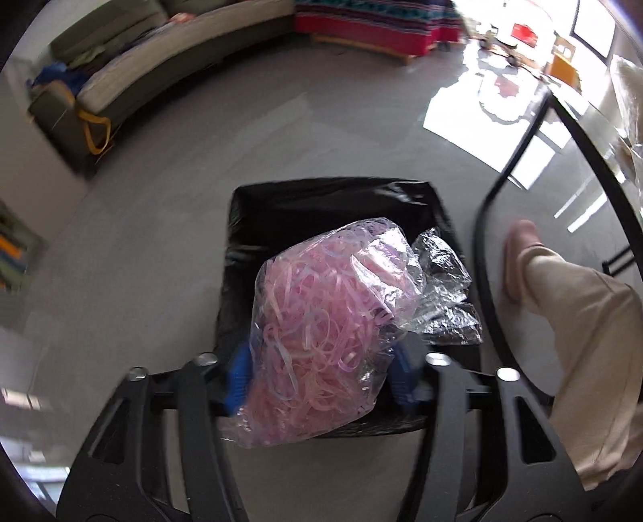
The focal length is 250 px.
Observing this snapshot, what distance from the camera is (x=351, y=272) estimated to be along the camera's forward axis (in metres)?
0.093

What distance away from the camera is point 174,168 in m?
0.741

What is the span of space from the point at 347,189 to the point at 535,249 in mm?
457

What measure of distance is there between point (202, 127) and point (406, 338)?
107.2cm

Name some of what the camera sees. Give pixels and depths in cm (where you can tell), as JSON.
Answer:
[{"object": "black-lined bin", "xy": [334, 201], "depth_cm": 36.3}, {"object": "floor", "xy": [161, 209], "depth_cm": 66.3}, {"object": "tabletop", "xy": [599, 133]}, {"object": "trouser leg", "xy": [579, 333]}]

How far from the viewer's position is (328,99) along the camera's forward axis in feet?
2.845

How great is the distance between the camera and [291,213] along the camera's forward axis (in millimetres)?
376

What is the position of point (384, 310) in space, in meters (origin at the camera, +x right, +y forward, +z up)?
(0.023, 0.088, -0.020)

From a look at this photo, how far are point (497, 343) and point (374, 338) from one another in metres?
0.543

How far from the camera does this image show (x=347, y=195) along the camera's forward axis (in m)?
0.360

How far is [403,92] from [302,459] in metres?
1.310

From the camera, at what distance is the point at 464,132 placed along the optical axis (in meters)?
0.771

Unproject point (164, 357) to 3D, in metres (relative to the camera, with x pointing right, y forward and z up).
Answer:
(-0.377, 0.473, -0.241)

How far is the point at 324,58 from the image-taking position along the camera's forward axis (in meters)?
1.103

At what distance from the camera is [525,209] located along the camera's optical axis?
60.4 centimetres

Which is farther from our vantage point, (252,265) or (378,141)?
(378,141)

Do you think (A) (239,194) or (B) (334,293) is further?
(A) (239,194)

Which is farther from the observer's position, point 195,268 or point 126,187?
point 126,187
